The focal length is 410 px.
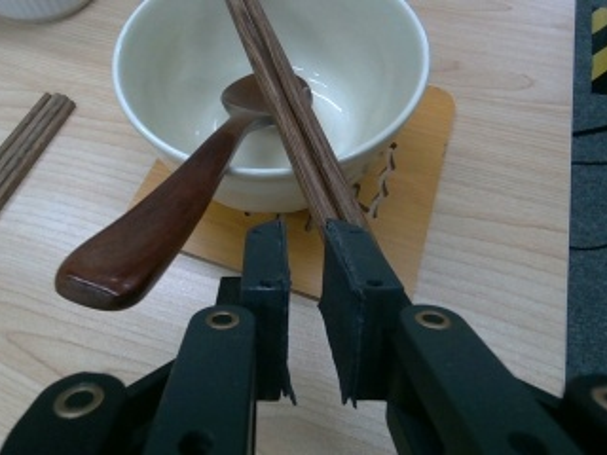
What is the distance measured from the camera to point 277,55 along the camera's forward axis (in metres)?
0.141

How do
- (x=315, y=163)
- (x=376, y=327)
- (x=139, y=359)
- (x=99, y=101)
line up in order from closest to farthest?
(x=376, y=327) → (x=315, y=163) → (x=139, y=359) → (x=99, y=101)

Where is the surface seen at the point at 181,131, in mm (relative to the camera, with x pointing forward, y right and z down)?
(190, -58, -45)

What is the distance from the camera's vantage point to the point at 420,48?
0.160 m

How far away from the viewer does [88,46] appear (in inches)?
9.99

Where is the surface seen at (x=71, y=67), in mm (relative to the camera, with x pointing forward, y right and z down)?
(245, -145, -101)

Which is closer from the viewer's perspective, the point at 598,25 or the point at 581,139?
the point at 581,139

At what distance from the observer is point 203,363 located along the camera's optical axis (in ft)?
0.196

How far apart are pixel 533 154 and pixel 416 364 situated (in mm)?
198

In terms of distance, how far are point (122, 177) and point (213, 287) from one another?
0.080 meters

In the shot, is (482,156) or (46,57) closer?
(482,156)

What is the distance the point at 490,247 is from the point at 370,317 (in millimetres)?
143

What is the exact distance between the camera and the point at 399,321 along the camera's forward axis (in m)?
0.074

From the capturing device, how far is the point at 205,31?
0.194 m

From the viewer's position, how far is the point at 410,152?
0.219 metres

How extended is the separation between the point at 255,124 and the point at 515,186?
138 millimetres

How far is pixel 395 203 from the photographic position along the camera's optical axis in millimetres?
205

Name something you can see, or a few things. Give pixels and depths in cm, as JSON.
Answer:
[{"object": "spoon", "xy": [152, 222], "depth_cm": 9.0}, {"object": "white bowl", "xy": [152, 57], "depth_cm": 17.3}, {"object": "orange mat", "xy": [418, 150], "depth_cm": 22.0}]
